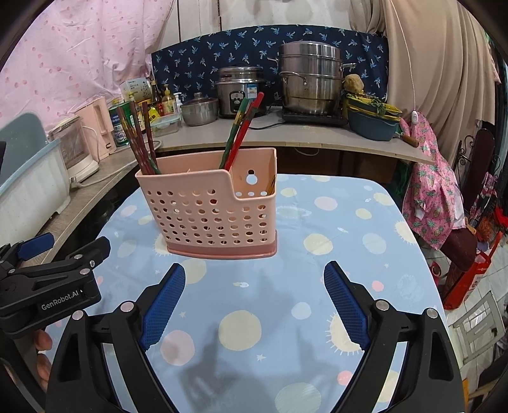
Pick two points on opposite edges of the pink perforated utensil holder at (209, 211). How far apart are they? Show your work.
True size ≈ 16.0 cm
Edges: (205, 151), (210, 258)
Size in pixels = √((210 - 205)² + (258 - 151)²) = 107 px
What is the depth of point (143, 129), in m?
0.86
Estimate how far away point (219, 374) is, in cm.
16.4
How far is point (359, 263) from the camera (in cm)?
26.4
